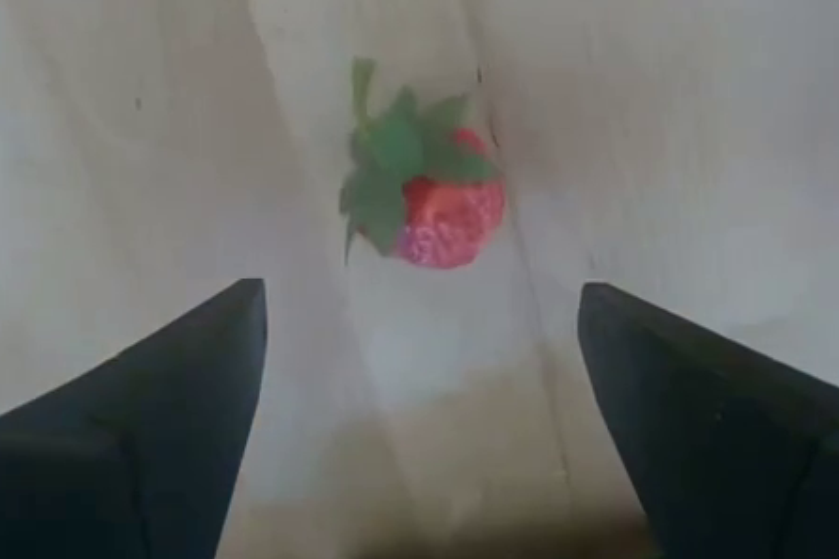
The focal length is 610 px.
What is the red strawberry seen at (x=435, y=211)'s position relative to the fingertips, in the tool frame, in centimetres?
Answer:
0.3cm right, 1.7cm up and 1.6cm forward to reach the red strawberry seen at (x=435, y=211).
